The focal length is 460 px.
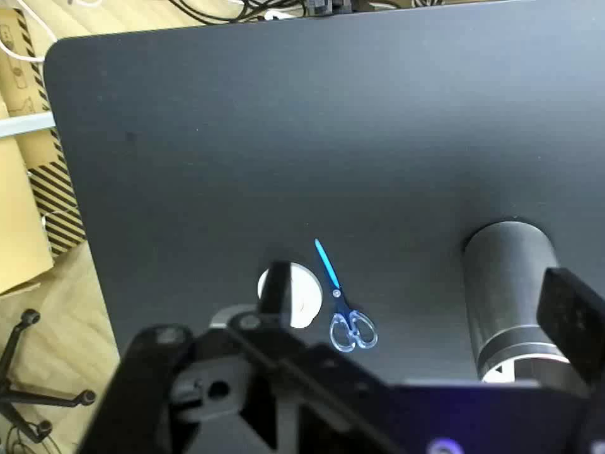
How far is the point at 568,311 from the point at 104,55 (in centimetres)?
58.1

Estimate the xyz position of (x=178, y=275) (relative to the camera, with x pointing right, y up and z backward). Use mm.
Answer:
(-174, -69, -660)

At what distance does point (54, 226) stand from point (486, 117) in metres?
1.449

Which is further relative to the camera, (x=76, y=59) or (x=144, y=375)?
(x=76, y=59)

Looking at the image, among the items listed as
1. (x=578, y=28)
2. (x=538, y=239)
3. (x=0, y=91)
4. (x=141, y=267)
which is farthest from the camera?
(x=0, y=91)

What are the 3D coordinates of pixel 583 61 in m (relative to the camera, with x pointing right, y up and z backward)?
(0.261, 0.154, -0.415)

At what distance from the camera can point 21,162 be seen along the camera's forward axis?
139.6 cm

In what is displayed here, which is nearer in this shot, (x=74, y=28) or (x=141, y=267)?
(x=141, y=267)

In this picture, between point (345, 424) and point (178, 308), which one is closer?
point (345, 424)

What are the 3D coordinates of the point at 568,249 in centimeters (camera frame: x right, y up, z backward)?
(28.6, -2.4, -48.1)

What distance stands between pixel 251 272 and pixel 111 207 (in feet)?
0.703

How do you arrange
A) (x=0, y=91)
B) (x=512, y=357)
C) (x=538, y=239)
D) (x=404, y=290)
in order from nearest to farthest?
(x=512, y=357) < (x=538, y=239) < (x=404, y=290) < (x=0, y=91)

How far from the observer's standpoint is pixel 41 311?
195.5 cm

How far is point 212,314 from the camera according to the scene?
669 millimetres

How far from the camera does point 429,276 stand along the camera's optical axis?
542mm

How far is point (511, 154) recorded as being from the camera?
46.4 cm

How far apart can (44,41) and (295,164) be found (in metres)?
1.276

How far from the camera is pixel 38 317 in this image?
1.973m

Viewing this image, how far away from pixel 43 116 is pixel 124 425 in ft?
4.978

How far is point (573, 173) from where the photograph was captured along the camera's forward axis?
452 mm

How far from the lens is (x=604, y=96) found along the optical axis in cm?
42.0

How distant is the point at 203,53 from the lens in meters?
0.527

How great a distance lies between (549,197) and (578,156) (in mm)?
49
